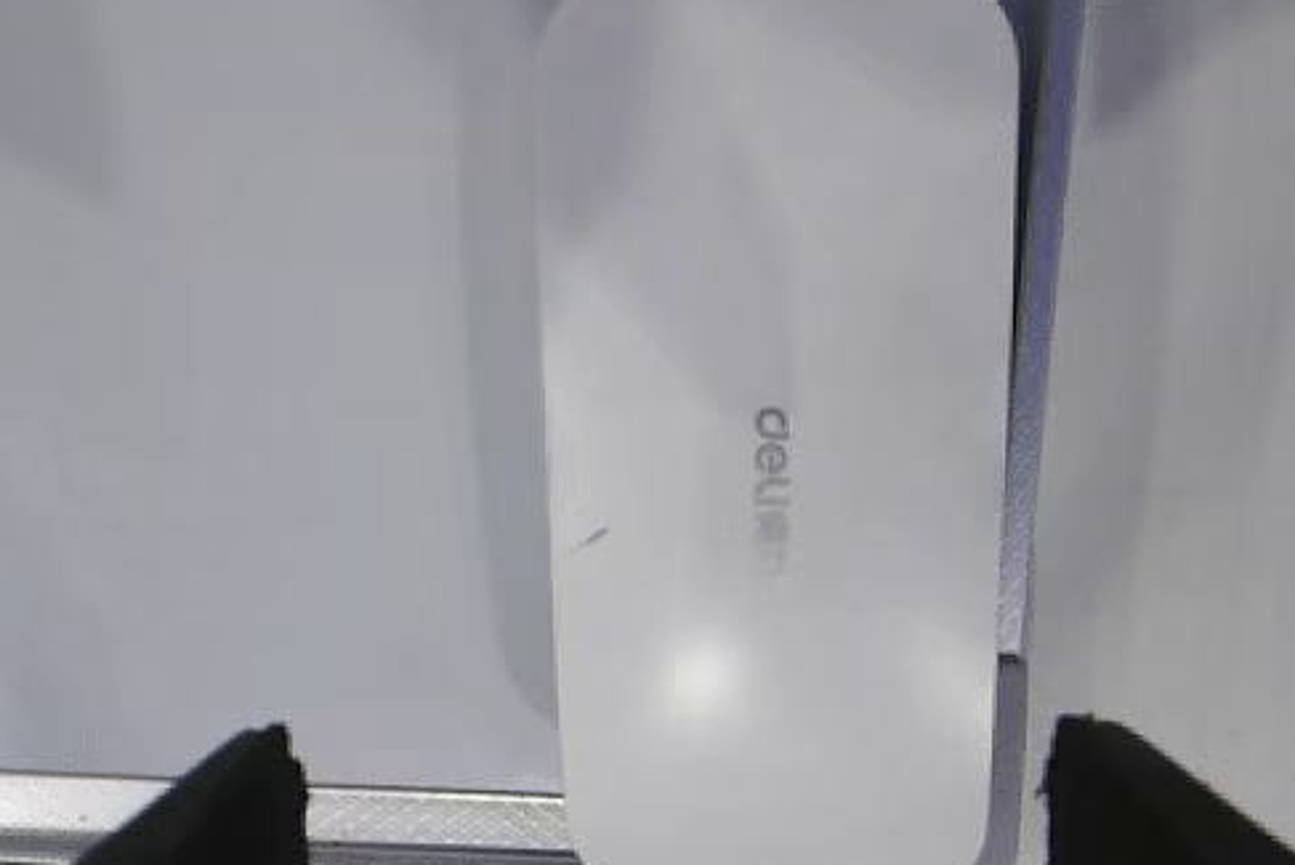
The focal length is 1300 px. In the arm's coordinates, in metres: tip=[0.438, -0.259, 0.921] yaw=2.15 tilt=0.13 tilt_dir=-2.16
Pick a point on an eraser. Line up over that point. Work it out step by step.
Eraser: pixel (780, 419)
Spot straight below the gripper: (683, 575)
Gap right in the picture: about 0.013 m
Gap up in the picture: about 0.022 m
Picture right, in the arm's axes = (cos(yaw), sin(yaw)) = (cos(2.15), sin(2.15)) = (-0.547, 0.837)
Picture up, in the arm's axes = (-sin(yaw), cos(yaw)) = (-0.837, -0.547)
Move = gap right * picture right + gap up * picture up = 0.013 * (-0.547, 0.837) + 0.022 * (-0.837, -0.547) = (-0.026, -0.001) m
Goal = tip + move = (0.438, -0.259) + (-0.026, -0.001) = (0.412, -0.260) m
Distance to move = sqrt((-0.026)^2 + (-0.001)^2) = 0.026 m
Lined up before the move (within 0.02 m)? 0.026 >= 0.02, so no
